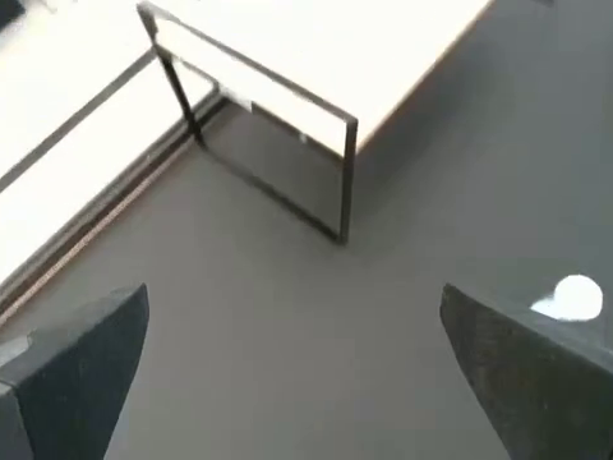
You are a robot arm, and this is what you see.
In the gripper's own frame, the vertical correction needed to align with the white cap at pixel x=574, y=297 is 8.5 cm down.
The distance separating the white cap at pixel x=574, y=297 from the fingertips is 28.1 cm.
